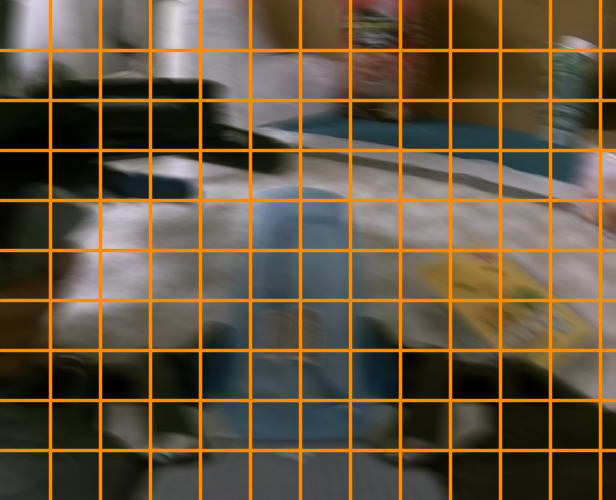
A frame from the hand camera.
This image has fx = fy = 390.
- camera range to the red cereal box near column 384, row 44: 15.6 inches
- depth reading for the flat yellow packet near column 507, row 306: 6.3 inches
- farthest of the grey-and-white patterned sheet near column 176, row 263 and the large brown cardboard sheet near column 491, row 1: the large brown cardboard sheet
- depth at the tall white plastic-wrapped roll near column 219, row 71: 10.8 inches
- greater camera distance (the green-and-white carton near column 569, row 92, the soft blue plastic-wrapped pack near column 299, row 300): the green-and-white carton
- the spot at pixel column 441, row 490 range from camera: 1.8 inches
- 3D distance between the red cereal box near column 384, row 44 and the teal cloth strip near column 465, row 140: 5.7 inches
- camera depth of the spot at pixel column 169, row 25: 10.3 inches
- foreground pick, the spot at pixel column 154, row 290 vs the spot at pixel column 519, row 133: the spot at pixel column 154, row 290
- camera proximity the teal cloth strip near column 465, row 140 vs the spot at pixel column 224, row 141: the spot at pixel column 224, row 141
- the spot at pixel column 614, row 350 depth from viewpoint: 5.3 inches
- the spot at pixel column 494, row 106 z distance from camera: 18.1 inches
